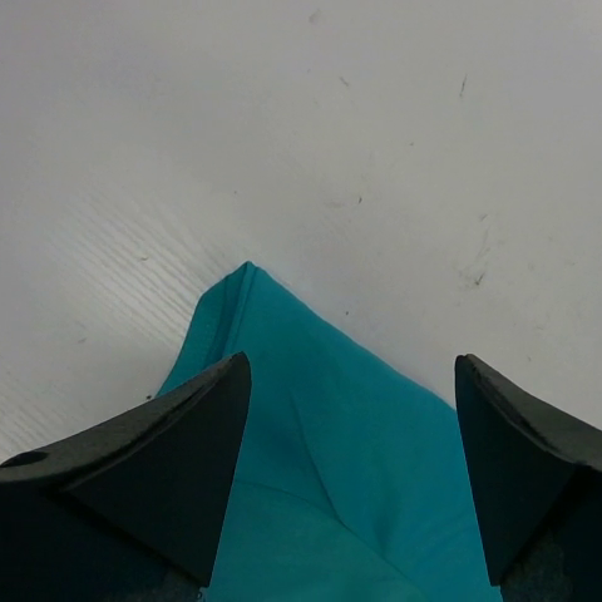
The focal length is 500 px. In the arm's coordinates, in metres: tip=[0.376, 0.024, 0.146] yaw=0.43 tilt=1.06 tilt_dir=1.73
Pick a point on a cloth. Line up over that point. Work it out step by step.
Cloth: at (351, 502)
Spot straight below the gripper: (271, 361)
Gap right in the picture ≈ 0.045 m
Gap up in the picture ≈ -0.074 m
Picture right, in the arm's axes = (cos(yaw), sin(yaw)) = (cos(0.43), sin(0.43)) = (0.909, 0.417)
Picture up, in the arm's axes = (-sin(yaw), cos(yaw)) = (-0.417, 0.909)
Move = gap right · picture right + gap up · picture up = 0.045 · (0.909, 0.417) + (-0.074) · (-0.417, 0.909) = (0.072, -0.049) m
New position = tip + move = (0.376, 0.024) + (0.072, -0.049) = (0.448, -0.025) m
Distance to move = √(0.072² + (-0.049)²) = 0.087 m
Lined up to begin with (within 0.02 m)? 0.087 ≥ 0.02, so no
